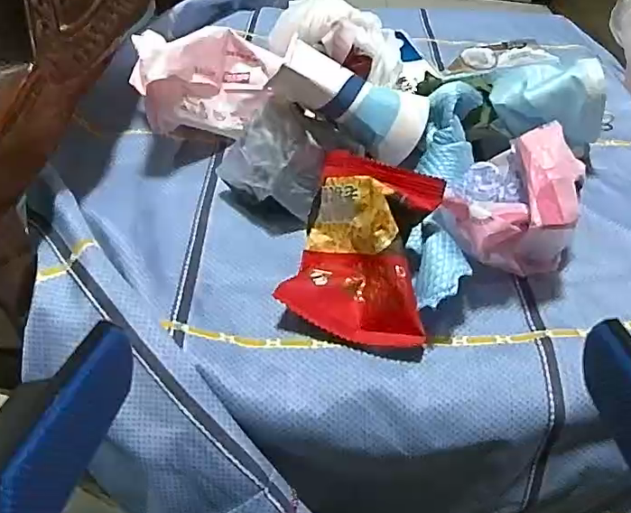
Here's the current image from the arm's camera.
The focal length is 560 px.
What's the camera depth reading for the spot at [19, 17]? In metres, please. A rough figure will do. 0.22 meters.
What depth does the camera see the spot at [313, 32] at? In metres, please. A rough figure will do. 0.34 meters from the camera.
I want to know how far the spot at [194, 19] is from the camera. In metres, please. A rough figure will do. Looks like 0.47 meters.
